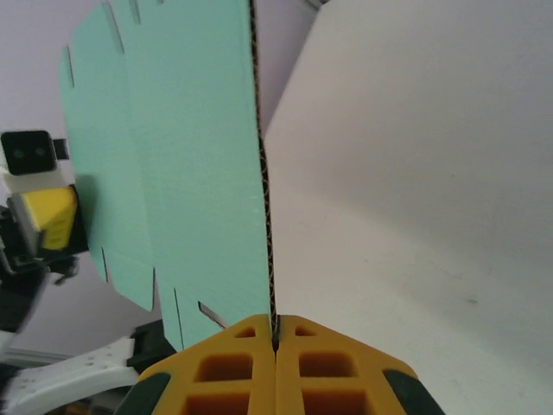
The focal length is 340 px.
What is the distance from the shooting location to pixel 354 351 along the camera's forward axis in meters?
0.071

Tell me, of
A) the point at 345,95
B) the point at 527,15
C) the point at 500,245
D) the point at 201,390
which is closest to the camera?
the point at 201,390

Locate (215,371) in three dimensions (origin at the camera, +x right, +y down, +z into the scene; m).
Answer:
(-0.014, 0.036, 0.073)

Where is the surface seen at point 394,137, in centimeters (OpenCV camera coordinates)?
(14.4, -8.7, 41.8)

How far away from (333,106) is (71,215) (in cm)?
44.1

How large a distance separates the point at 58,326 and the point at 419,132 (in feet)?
2.794

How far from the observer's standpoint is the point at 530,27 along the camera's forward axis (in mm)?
315

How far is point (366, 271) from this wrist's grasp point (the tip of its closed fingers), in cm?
30.0

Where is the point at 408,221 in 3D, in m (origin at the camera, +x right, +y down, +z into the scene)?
(0.136, 0.016, 0.353)

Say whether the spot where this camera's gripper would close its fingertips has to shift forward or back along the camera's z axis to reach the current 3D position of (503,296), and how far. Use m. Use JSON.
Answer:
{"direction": "forward", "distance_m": 0.158}

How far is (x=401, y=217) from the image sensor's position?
0.362 metres

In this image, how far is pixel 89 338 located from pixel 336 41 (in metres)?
0.870

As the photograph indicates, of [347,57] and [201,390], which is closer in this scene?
[201,390]

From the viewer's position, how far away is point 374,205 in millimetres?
404

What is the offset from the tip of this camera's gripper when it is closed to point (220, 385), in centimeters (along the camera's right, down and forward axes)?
(-1.1, -0.4, -3.3)

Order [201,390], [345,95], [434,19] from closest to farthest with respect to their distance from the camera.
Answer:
[201,390], [434,19], [345,95]

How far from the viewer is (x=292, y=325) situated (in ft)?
0.276

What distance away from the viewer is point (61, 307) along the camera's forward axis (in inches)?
29.85

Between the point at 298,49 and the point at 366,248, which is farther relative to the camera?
the point at 298,49

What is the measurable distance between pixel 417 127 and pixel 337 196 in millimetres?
138

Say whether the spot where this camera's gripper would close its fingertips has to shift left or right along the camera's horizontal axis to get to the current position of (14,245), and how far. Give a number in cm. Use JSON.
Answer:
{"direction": "left", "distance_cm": 22.3}

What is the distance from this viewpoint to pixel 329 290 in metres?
0.413

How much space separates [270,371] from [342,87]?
0.567 metres

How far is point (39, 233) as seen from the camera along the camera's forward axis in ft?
0.816

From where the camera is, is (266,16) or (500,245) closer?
(500,245)

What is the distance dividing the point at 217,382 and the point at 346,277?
353mm

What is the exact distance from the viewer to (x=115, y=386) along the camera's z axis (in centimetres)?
47.6
